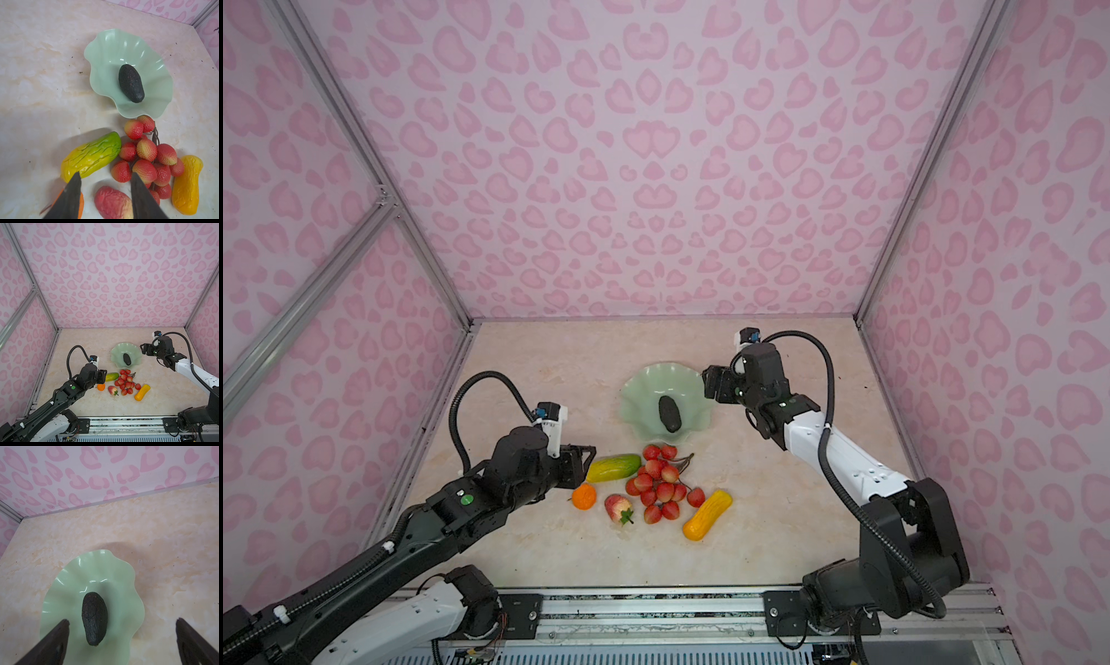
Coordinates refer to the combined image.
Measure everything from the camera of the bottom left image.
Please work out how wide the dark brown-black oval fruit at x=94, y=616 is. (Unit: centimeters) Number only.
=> 5.0
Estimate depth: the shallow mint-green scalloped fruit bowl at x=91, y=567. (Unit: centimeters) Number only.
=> 30.1
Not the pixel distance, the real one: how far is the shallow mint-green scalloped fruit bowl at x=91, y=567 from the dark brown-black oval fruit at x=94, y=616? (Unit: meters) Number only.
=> 0.108
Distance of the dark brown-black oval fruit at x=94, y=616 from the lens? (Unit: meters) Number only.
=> 0.234
